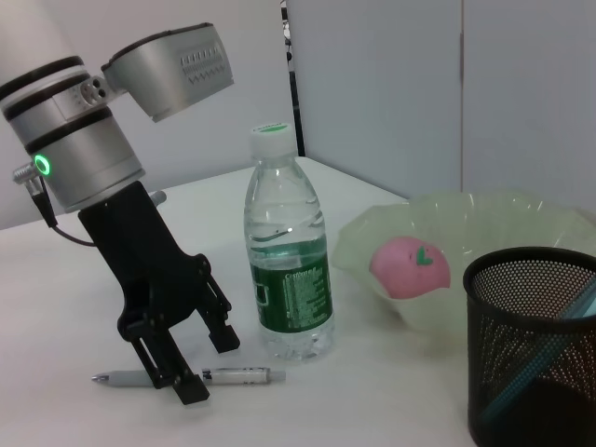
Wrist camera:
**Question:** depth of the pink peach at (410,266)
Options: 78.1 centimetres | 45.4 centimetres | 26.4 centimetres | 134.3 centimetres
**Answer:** 45.4 centimetres

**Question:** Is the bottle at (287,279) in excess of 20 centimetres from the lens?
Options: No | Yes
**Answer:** Yes

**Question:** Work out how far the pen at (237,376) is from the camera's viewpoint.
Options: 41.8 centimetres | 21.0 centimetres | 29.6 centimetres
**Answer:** 41.8 centimetres

